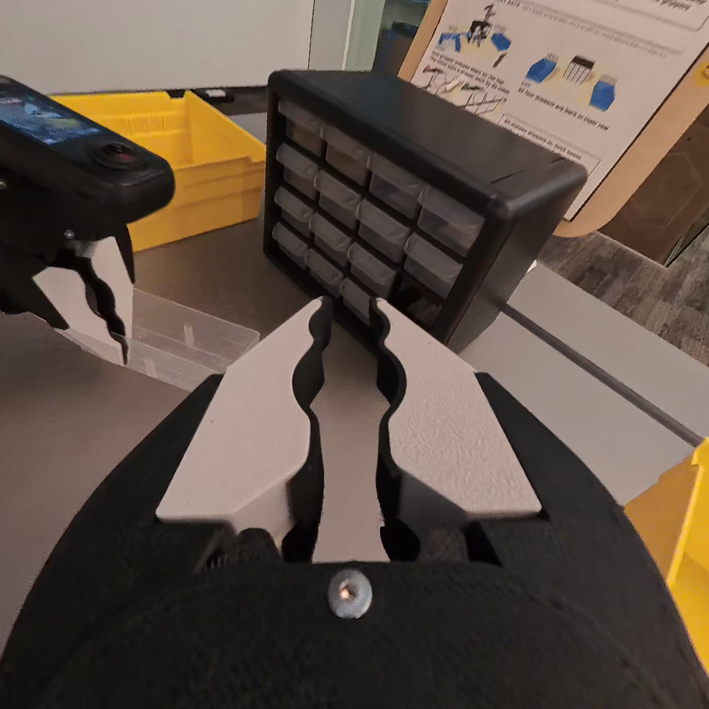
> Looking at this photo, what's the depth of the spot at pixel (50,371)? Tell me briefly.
Somewhere near 33.3 centimetres.
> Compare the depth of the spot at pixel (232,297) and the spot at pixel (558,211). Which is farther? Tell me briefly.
I think the spot at pixel (232,297).
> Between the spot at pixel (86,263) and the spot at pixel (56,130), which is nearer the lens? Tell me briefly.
I'd say the spot at pixel (56,130).
